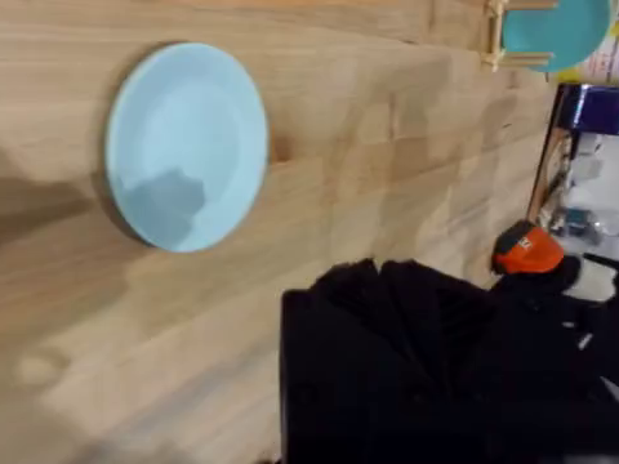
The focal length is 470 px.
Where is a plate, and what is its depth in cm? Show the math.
Position in the image: (187, 137)
Opposite edges: (186, 44), (186, 251)
Span in the image = 251 - 44 = 207 px
Actual span ~ 11.2 cm
Distance = focal length * actual span / span in the image = 470 * 11.2 / 207 = 25.4 cm
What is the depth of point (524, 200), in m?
1.02
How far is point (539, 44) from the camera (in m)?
0.59
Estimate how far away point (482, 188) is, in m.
0.75
